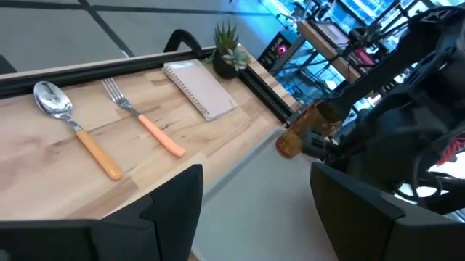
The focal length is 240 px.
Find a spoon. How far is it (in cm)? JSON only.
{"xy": [54, 102], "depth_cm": 36.3}
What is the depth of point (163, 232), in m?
0.062
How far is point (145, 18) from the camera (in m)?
2.421
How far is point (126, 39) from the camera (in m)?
2.038
